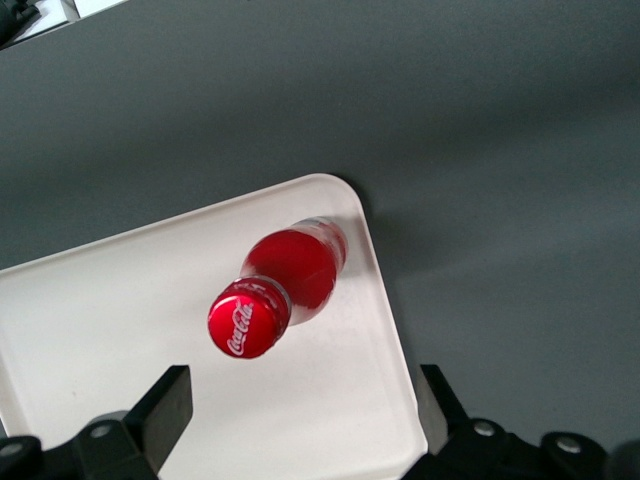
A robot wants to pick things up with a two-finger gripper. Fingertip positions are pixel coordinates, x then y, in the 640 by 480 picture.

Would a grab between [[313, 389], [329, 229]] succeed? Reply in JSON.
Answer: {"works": false, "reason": "slips"}

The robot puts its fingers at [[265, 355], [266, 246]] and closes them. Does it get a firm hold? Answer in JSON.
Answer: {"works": true}

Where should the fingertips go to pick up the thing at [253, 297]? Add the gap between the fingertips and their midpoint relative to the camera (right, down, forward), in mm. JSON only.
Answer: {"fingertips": [[219, 264], [305, 338]], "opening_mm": 52, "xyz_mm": [-28, 28, 177]}

